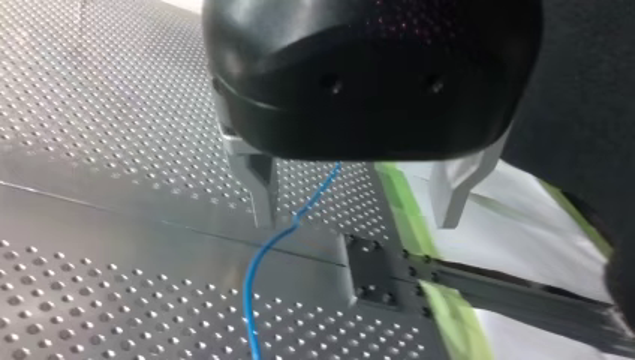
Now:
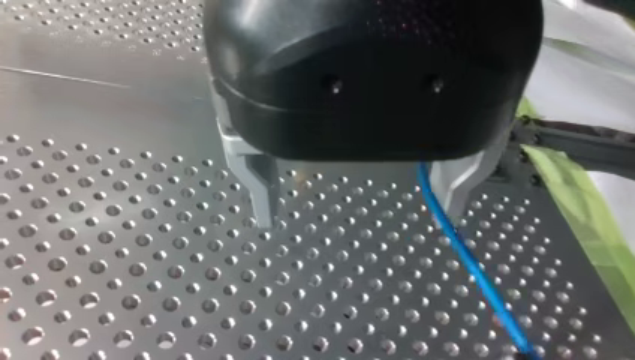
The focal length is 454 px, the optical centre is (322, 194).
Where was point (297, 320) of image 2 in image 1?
out of view
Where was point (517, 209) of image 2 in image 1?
[405, 336]
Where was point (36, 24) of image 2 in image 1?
[18, 143]
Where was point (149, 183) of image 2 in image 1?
[80, 286]
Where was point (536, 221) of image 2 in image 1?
[420, 348]
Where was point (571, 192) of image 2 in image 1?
[456, 326]
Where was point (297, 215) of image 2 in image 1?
[206, 324]
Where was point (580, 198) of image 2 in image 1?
[463, 331]
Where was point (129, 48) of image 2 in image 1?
[93, 170]
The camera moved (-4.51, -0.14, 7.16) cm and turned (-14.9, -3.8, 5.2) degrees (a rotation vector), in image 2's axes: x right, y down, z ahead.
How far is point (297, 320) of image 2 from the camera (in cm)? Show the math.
Match in image 1: out of view, so can't triangulate
Depth ~ 25.5 cm
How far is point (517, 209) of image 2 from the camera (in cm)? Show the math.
Match in image 1: (405, 336)
Lens distortion: small
With the camera's turn undone = (405, 336) rotated by (14.9, 3.8, -5.2) degrees = (439, 206)
Disparity in x = 439 - 517 = -78 px
Pixels from centre = 439 - 322 = 117 px
Depth = (focal length * move right - pixels from centre * move ahead) / disparity = (454 * (-4.51) - 117 * 7.16) / (-78) = (-2047.54 - 837.72) / (-78) = -2885.26 / (-78) = 37.0 cm
